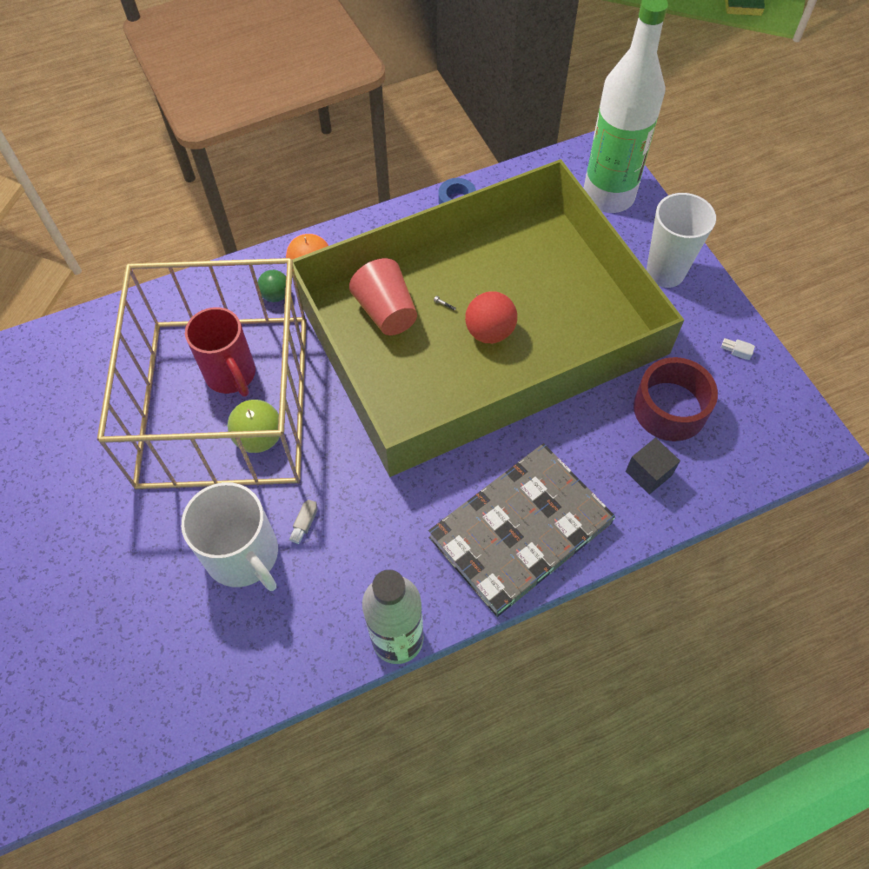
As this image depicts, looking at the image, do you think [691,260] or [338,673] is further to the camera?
[691,260]

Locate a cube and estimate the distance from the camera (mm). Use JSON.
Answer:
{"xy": [652, 466], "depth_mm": 995}

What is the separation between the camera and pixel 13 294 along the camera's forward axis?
6.616ft

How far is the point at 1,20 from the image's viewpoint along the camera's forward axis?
2.51 metres

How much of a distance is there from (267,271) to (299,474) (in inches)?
11.32

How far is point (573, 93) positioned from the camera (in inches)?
92.38

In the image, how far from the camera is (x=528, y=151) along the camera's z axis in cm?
218.8

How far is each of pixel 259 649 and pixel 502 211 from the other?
0.67 metres

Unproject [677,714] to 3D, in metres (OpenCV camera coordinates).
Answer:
(0.444, 0.513, 1.574)

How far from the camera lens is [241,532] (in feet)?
3.27

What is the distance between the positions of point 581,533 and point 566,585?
6.1cm

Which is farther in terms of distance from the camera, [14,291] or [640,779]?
[14,291]

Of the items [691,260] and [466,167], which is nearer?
[691,260]

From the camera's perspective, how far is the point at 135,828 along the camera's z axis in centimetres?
149.1

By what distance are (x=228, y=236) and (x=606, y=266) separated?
101.1cm

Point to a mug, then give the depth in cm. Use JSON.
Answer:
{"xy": [224, 361], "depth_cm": 103.0}

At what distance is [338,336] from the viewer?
3.700 feet

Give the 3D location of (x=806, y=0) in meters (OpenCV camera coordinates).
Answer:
(1.092, -1.273, 2.524)

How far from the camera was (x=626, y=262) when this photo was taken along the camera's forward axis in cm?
111.5
